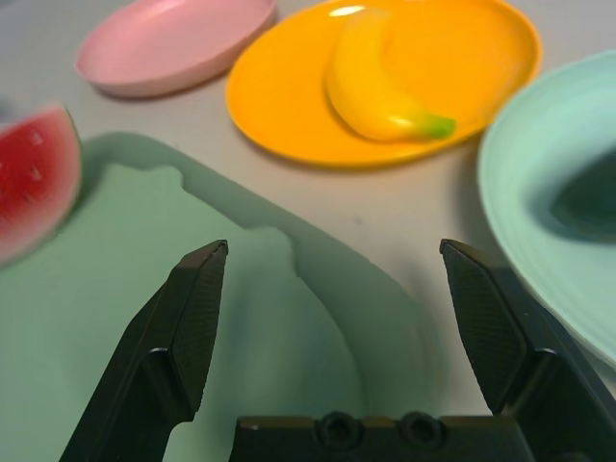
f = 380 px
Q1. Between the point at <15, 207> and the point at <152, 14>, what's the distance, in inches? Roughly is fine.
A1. It comes to 11 inches.

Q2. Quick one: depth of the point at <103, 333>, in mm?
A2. Looks like 184 millimeters.

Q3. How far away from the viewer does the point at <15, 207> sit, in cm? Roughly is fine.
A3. Looks like 22 centimeters.

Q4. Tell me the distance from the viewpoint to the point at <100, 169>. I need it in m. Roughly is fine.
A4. Roughly 0.26 meters from the viewpoint.

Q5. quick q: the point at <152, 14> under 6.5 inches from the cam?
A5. no

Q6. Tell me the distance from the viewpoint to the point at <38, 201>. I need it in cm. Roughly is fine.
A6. About 22 centimeters.

